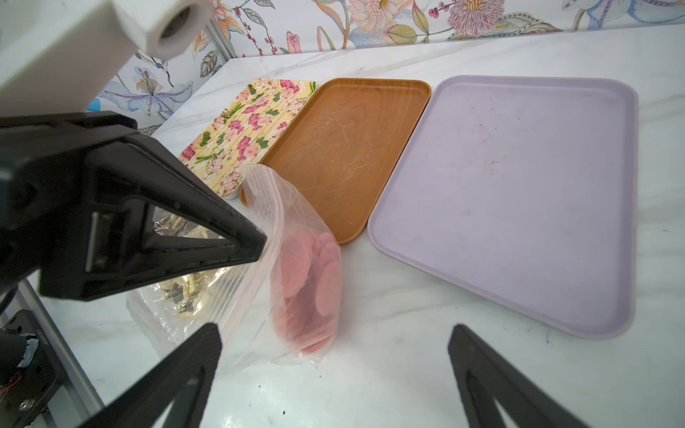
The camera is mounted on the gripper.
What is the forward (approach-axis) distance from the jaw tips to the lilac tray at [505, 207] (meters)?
0.168
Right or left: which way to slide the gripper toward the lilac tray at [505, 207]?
right
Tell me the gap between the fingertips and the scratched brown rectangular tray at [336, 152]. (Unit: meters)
0.315
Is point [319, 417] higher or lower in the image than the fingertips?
lower
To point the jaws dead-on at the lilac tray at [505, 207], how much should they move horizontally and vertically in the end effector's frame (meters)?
right by 0.182 / down by 0.029
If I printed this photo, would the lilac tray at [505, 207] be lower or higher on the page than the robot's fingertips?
higher
